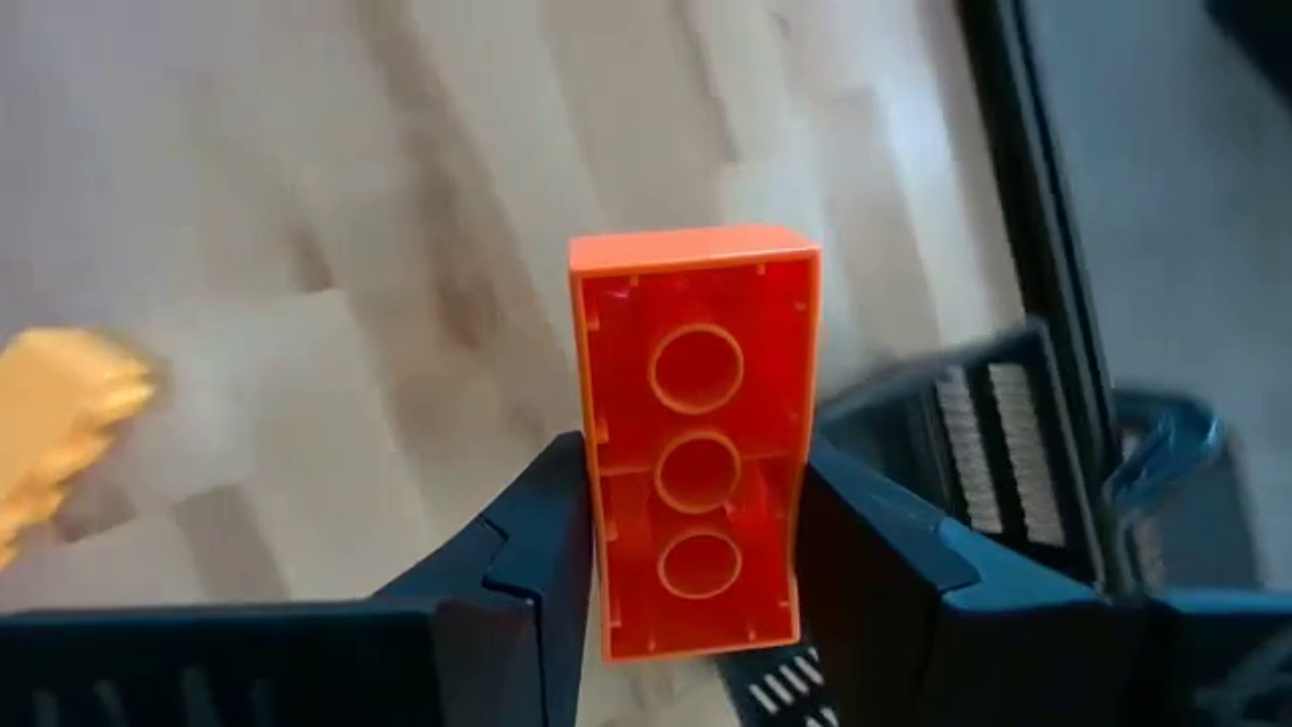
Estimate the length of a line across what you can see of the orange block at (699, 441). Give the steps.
Physical size ~ 3.1 cm
Opposite edges: (587, 449), (809, 434)
Size in the image = sqrt((809 - 587)**2 + (449 - 434)**2) = 223 px
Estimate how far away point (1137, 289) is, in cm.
151.2
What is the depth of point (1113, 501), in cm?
29.3
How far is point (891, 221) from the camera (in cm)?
27.7
